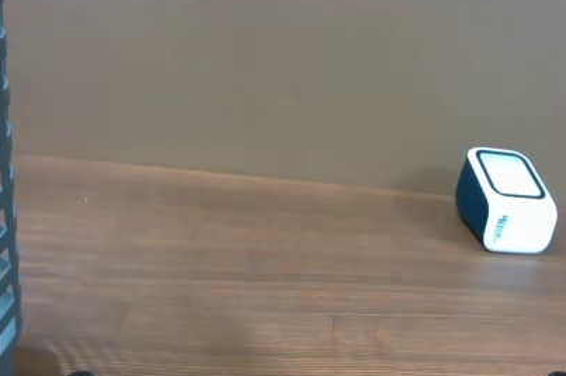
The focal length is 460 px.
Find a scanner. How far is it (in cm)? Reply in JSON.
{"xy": [507, 201], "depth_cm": 51.1}
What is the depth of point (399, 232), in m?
0.539
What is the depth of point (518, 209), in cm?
51.0
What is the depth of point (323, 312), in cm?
39.0
